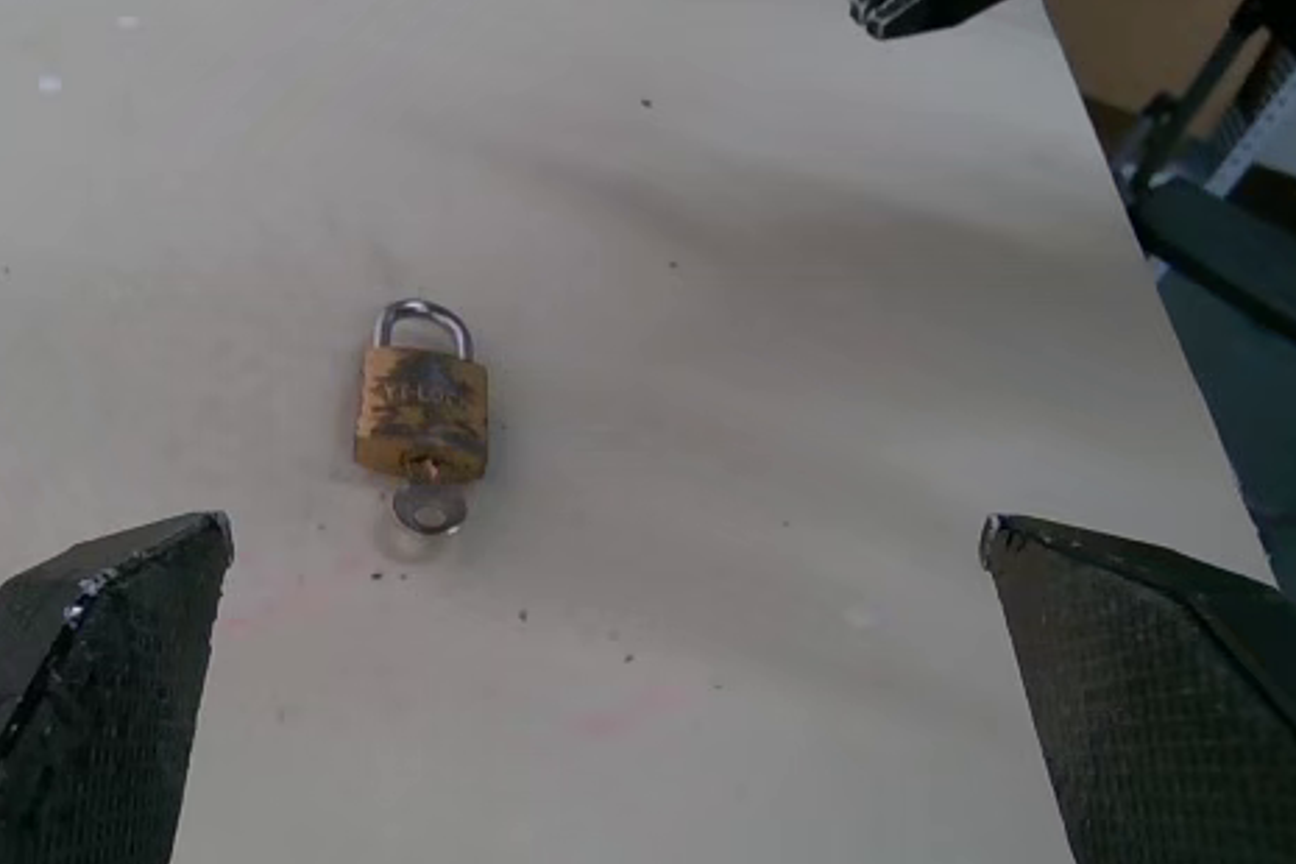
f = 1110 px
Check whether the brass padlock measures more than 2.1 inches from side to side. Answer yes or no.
No
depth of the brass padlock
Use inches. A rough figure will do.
8
